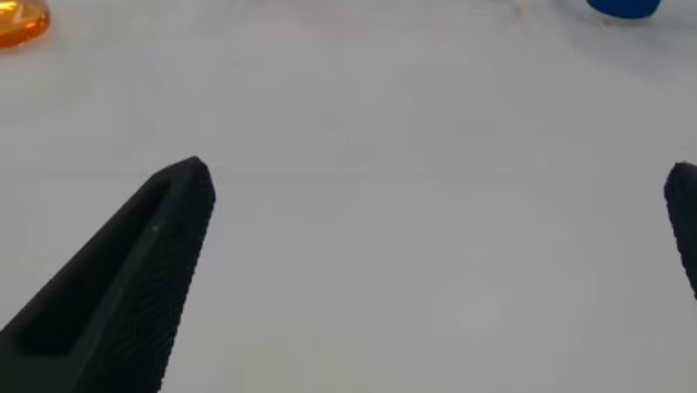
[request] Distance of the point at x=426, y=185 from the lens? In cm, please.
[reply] About 33.0 centimetres.
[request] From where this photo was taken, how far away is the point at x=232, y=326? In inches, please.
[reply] Roughly 10.4 inches from the viewpoint.
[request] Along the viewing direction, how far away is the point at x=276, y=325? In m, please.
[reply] About 0.264 metres.
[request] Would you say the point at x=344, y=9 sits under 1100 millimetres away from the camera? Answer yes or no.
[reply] Yes
